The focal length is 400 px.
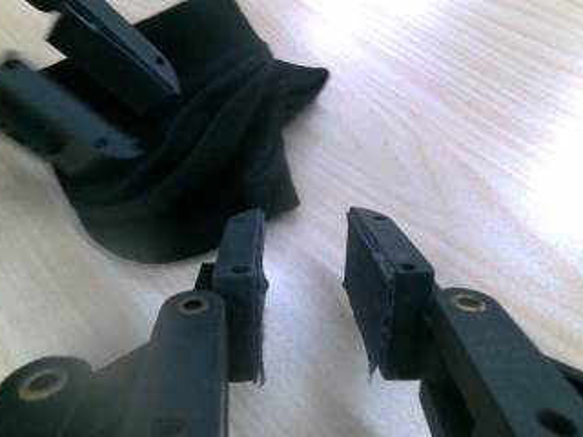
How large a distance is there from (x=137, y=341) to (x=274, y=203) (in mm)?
56

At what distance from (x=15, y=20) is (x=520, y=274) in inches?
9.24

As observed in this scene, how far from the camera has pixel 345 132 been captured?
0.513ft

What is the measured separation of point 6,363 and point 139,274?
4.1cm

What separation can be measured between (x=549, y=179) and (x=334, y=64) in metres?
0.097

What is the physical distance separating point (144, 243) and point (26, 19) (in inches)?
5.52

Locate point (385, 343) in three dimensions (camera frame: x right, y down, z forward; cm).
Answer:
(1.7, 2.3, 7.5)

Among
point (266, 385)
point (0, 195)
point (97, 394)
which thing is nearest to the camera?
point (97, 394)

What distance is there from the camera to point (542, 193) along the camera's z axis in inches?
5.83

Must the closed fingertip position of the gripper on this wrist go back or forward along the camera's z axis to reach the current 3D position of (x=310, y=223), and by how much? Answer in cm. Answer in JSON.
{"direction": "forward", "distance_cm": 2.0}

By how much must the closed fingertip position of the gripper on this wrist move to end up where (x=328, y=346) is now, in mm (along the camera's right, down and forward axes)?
(8, 30, -1)

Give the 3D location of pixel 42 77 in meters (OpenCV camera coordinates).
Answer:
(-0.064, -0.036, 0.097)

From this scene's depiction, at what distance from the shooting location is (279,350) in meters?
0.110

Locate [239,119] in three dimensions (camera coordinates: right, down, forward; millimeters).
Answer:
(-16, -30, 118)

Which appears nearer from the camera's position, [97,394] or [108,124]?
[97,394]

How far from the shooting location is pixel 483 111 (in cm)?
16.9

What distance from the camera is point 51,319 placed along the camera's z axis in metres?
0.109

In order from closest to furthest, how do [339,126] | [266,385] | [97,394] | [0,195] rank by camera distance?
1. [97,394]
2. [266,385]
3. [0,195]
4. [339,126]

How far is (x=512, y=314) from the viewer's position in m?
0.122

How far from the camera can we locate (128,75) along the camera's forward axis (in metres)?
0.123

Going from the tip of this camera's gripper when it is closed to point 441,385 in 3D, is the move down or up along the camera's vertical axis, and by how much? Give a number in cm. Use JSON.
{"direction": "down", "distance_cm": 2.2}

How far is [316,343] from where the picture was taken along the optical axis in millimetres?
112

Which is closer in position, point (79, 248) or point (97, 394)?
point (97, 394)

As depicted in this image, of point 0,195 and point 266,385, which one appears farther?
point 0,195

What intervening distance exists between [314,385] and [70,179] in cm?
9.9

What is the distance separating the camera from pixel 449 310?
0.066m

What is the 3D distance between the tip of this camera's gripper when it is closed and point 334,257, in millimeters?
19
